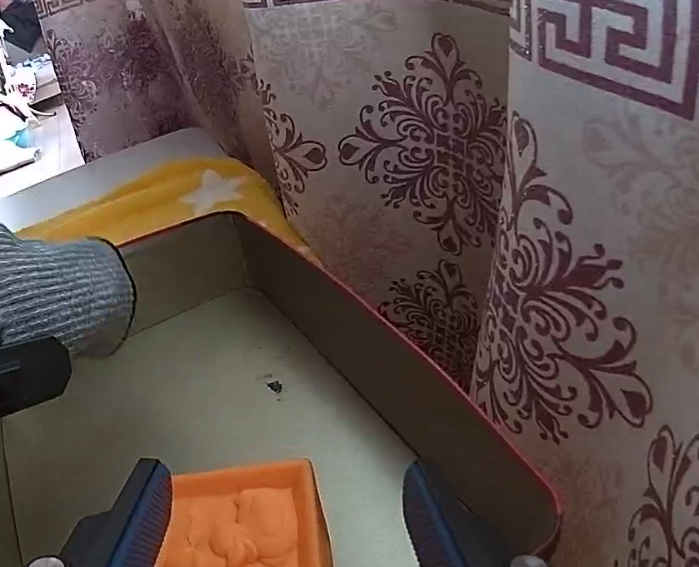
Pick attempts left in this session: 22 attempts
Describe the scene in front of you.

An open box with a dull greenish-grey inside and a red rim holds an orange square object with a raised, molded pattern. A grey ribbed object reaches in from the left, and yellow fabric with a white star lies behind the box. Pale curtains with dark maroon ornamental patterns hang on the right and along the back.

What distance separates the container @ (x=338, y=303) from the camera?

Close to 8.6 in.

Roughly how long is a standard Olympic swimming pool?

50 metres

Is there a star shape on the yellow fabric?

Yes, there is a white star on the yellow fabric.

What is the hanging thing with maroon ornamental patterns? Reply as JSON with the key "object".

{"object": "curtain"}

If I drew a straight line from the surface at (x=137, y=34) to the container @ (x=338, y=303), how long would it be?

Around 20.5 in, point to point.

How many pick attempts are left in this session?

There are 22 pick attempts left.

